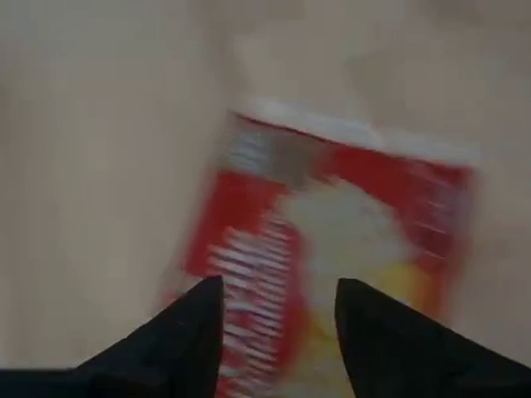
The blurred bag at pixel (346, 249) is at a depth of seventeen centimetres.
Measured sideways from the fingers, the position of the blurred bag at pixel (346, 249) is three centimetres right.
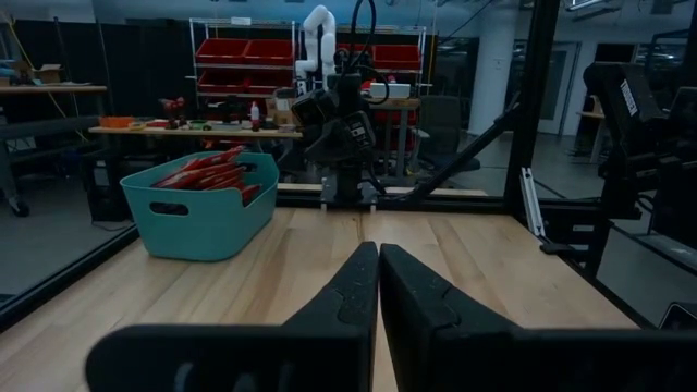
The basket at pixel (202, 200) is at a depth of forty-nine centimetres.
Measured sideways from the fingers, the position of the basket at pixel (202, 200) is twenty-two centimetres left.
